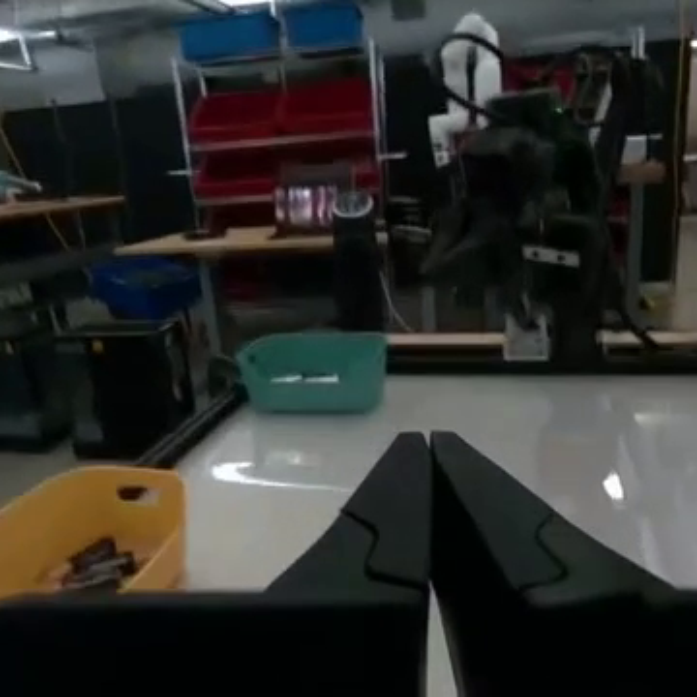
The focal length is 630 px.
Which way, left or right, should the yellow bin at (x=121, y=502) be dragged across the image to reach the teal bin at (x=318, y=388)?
Right.
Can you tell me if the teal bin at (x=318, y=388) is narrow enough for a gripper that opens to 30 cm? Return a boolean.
True
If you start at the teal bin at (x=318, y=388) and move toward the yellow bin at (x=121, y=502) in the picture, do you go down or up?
Down.
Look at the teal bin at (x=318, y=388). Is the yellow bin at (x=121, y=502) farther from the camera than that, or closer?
Closer.
